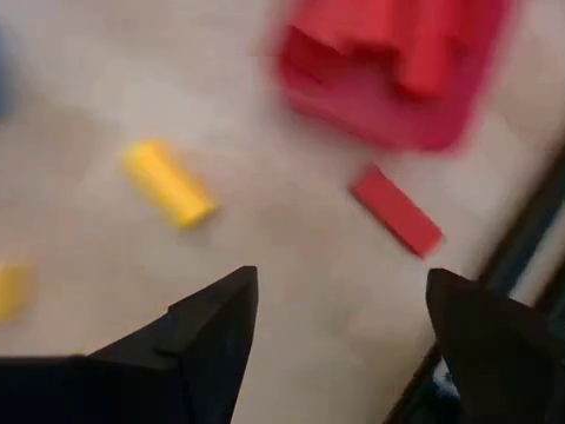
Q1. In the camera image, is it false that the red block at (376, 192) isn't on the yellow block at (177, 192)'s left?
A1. no

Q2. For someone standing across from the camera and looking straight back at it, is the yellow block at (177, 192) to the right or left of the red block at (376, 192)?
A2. right

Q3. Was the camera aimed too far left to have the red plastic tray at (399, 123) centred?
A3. yes

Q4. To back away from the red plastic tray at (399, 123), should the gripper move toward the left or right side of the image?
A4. left

